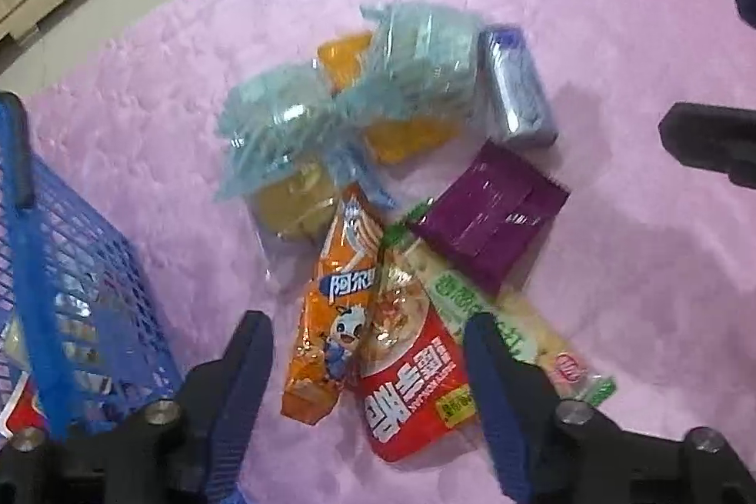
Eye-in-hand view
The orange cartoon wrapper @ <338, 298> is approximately 0.030 m in width.
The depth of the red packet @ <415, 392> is 0.202 m.
